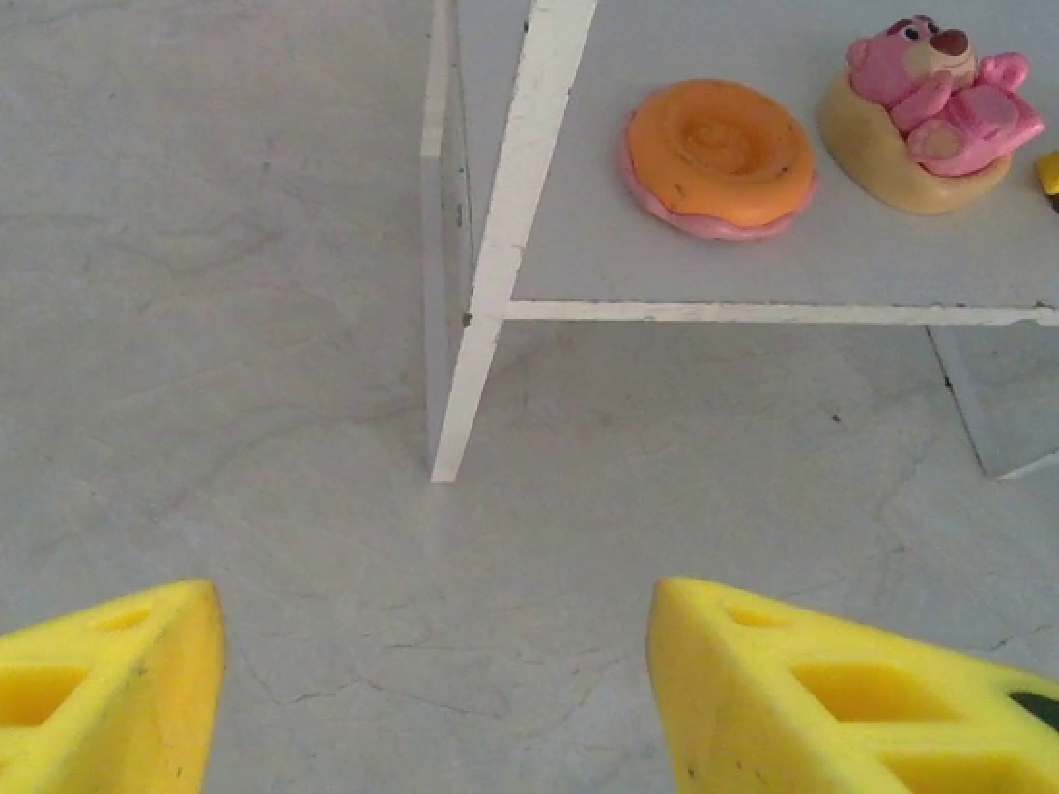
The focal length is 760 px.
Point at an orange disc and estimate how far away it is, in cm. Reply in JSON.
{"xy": [717, 151], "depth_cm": 23.3}
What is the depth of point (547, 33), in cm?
13.4
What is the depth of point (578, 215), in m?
0.24
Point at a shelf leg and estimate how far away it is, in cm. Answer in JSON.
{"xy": [1001, 466], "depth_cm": 38.3}
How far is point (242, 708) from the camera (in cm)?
30.7
